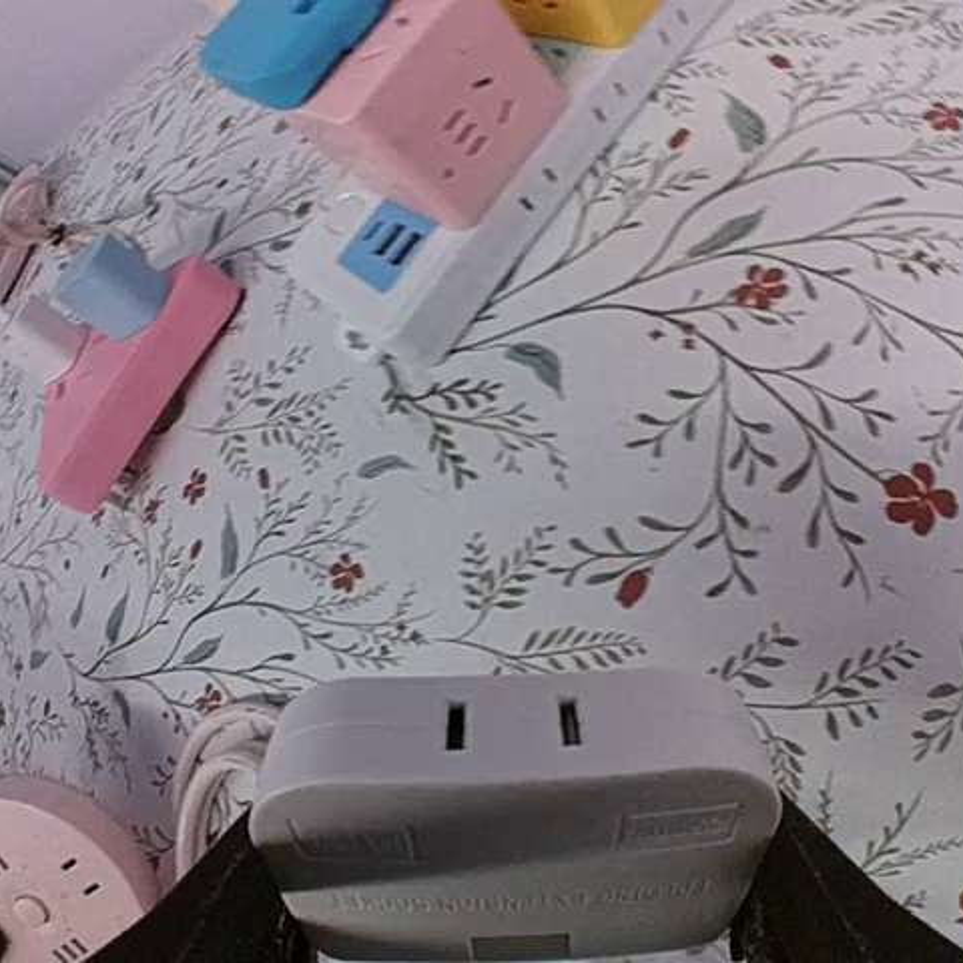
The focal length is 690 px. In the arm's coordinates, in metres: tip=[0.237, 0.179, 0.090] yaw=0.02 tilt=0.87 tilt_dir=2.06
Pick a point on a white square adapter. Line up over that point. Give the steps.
White square adapter: at (524, 817)
Where the gripper would land: (522, 827)
Gap right in the picture: about 0.014 m
Gap up in the picture: about 0.008 m
Picture right, in the arm's axes = (cos(yaw), sin(yaw)) = (cos(0.02), sin(0.02)) = (1.000, 0.020)
Picture up, in the arm's axes = (-sin(yaw), cos(yaw)) = (-0.020, 1.000)
Move = gap right * picture right + gap up * picture up = 0.014 * (1.000, 0.020) + 0.008 * (-0.020, 1.000) = (0.014, 0.008) m
New position = tip + move = (0.237, 0.179) + (0.014, 0.008) = (0.251, 0.187) m
Length of the move = sqrt(0.014^2 + 0.008^2) = 0.016 m
Lined up before moving (within 0.02 m)? 0.016 < 0.02, so yes
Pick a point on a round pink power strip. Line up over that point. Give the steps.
Round pink power strip: at (31, 853)
Where the gripper would land: (522, 827)
Gap right in the picture: about -0.209 m
Gap up in the picture: about -0.051 m
Picture right, in the arm's axes = (cos(yaw), sin(yaw)) = (cos(0.02), sin(0.02)) = (1.000, 0.020)
Picture up, in the arm's axes = (-sin(yaw), cos(yaw)) = (-0.020, 1.000)
Move = gap right * picture right + gap up * picture up = -0.209 * (1.000, 0.020) + (-0.051) * (-0.020, 1.000) = (-0.208, -0.055) m
New position = tip + move = (0.237, 0.179) + (-0.208, -0.055) = (0.029, 0.124) m
Length of the move = sqrt((-0.208)^2 + (-0.055)^2) = 0.215 m
Lined up before moving (within 0.02 m)? 0.215 >= 0.02, so no
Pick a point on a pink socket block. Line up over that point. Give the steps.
Pink socket block: at (444, 99)
Where the gripper would land: (522, 827)
Gap right in the picture: about -0.026 m
Gap up in the picture: about 0.172 m
Picture right, in the arm's axes = (cos(yaw), sin(yaw)) = (cos(0.02), sin(0.02)) = (1.000, 0.020)
Picture up, in the arm's axes = (-sin(yaw), cos(yaw)) = (-0.020, 1.000)
Move = gap right * picture right + gap up * picture up = -0.026 * (1.000, 0.020) + 0.172 * (-0.020, 1.000) = (-0.029, 0.171) m
New position = tip + move = (0.237, 0.179) + (-0.029, 0.171) = (0.208, 0.350) m
Length of the move = sqrt((-0.029)^2 + 0.171^2) = 0.173 m
Lined up before moving (within 0.02 m)? 0.173 >= 0.02, so no
